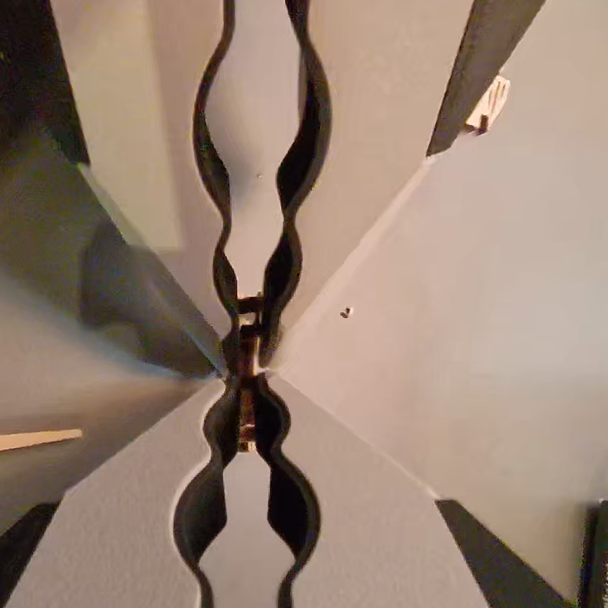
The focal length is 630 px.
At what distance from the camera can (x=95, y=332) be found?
0.487 feet

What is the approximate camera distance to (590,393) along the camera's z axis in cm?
26.4

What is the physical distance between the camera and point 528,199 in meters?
0.25

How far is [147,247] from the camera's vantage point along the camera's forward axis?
126 millimetres

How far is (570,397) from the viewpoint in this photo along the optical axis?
25.6 cm

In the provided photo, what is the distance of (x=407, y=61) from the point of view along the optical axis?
0.11 metres
